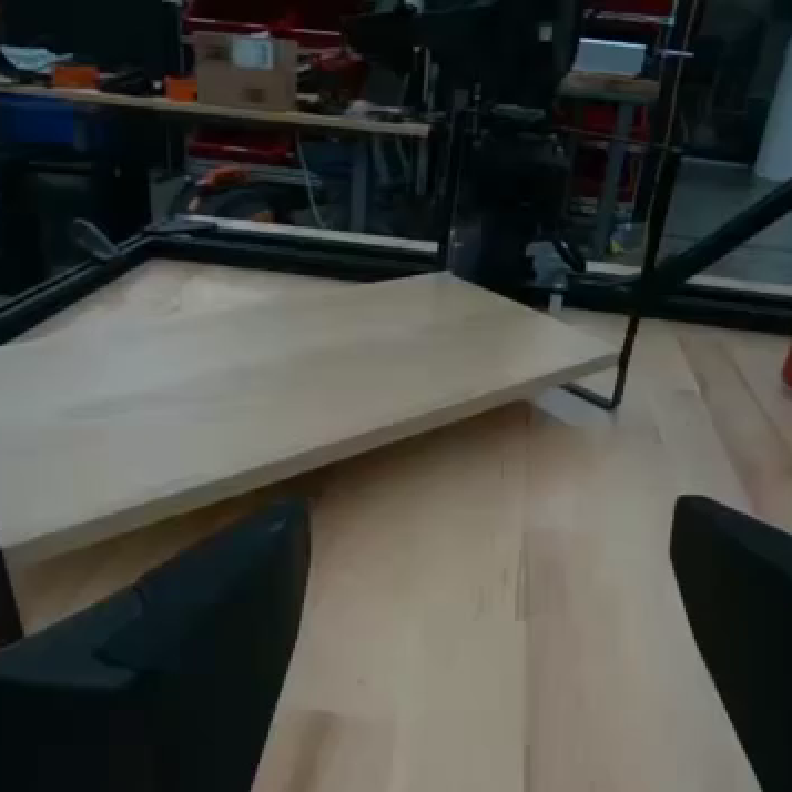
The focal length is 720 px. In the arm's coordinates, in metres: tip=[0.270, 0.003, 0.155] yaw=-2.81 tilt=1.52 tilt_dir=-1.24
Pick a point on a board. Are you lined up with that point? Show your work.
Board: pixel (231, 387)
Going straight down, the gripper lands: below the image
Gap right in the image ≈ -0.116 m
Gap up in the image ≈ 0.284 m
Image right, in the arm's axes = (cos(yaw), sin(yaw)) = (cos(-2.81), sin(-2.81)) = (-0.946, -0.326)
Image up, in the arm's axes = (-sin(yaw), cos(yaw)) = (0.326, -0.946)
Move = gap right × image right + gap up × image up = -0.116 × (-0.946, -0.326) + 0.284 × (0.326, -0.946) = (0.202, -0.231) m
New position = tip + move = (0.270, 0.003) + (0.202, -0.231) = (0.472, -0.228) m
Length of the move = √(0.202² + (-0.231)²) = 0.307 m
Lined up (within 0.02 m)? 0.307 ≥ 0.02, so no
